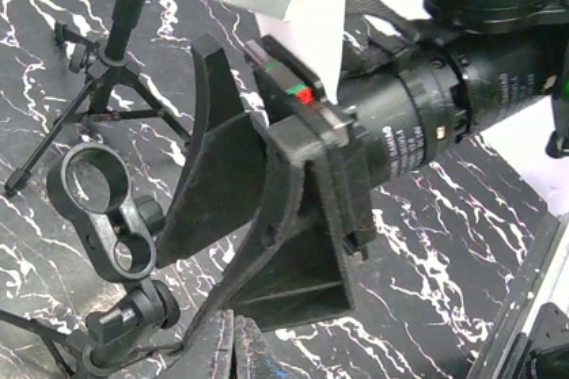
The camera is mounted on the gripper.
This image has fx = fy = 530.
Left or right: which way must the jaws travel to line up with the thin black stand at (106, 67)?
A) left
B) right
A) left
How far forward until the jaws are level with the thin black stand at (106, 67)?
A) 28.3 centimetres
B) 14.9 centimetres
A) 28.3 centimetres
